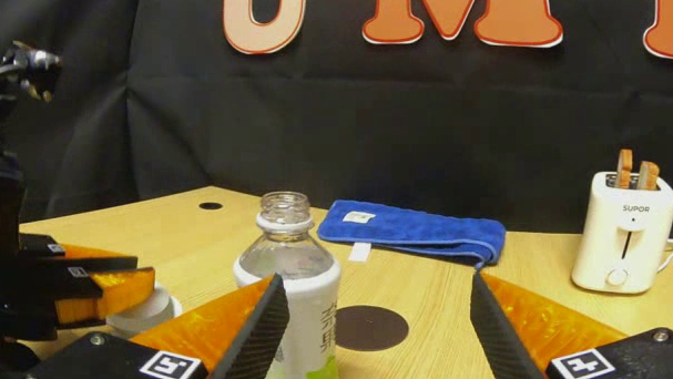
[INFO] estimated depth of the spot at (633, 196): 304 mm
[INFO] less depth (the spot at (179, 331) vs the spot at (373, 244)): the spot at (179, 331)
[INFO] farther from viewpoint the spot at (573, 338) vs the spot at (460, 314): the spot at (460, 314)
[INFO] depth at the spot at (615, 75): 392 mm
[INFO] the spot at (455, 11) distance from lens: 481 mm
[INFO] the spot at (615, 75) → the spot at (460, 314) length: 446 mm
